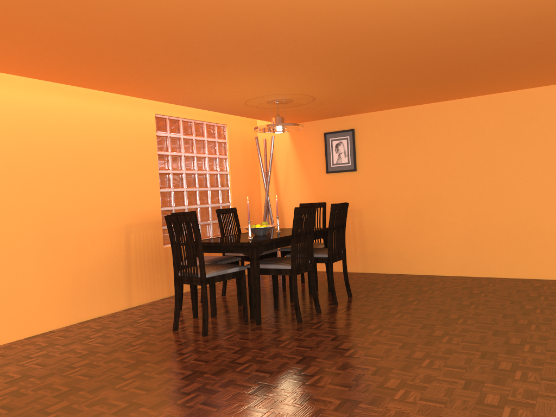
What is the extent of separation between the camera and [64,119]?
368 centimetres

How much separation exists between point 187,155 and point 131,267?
129 cm

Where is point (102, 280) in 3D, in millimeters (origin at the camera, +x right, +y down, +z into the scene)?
(-1424, 589, 3915)

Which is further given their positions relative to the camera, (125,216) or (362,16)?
(125,216)

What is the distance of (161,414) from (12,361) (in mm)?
1359

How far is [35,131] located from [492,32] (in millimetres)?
3073

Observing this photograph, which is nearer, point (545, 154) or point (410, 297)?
point (410, 297)

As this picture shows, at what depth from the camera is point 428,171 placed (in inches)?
190

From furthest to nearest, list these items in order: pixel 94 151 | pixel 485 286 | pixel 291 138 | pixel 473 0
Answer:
1. pixel 291 138
2. pixel 485 286
3. pixel 94 151
4. pixel 473 0

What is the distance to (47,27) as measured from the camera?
86.4 inches

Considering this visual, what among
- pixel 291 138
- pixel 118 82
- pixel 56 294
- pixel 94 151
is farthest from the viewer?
pixel 291 138

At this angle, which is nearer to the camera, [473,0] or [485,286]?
[473,0]

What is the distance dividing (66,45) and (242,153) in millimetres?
3237

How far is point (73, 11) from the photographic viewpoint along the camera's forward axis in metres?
2.04

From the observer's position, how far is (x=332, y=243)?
3843 mm

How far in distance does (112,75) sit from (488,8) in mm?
2205

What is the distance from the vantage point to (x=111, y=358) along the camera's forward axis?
281 centimetres

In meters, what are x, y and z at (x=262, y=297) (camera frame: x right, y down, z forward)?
(-0.14, 0.79, 4.27)

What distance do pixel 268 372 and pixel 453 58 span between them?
2276mm

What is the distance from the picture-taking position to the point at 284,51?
9.12ft

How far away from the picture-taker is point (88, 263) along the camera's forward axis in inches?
150

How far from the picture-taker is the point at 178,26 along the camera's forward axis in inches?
90.0

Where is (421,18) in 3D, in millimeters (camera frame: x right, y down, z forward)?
(704, -933, 2368)
